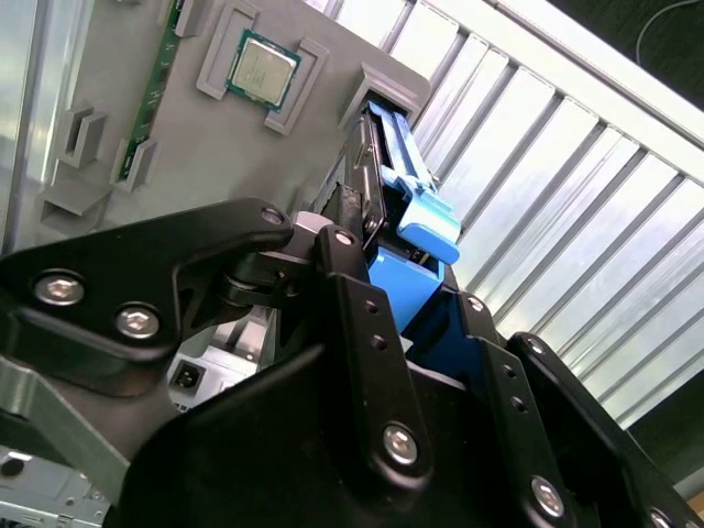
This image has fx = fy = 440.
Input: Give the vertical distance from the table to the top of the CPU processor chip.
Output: Approximately 0.7 inches.
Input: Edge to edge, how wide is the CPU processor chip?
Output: Approximately 1.4 inches.
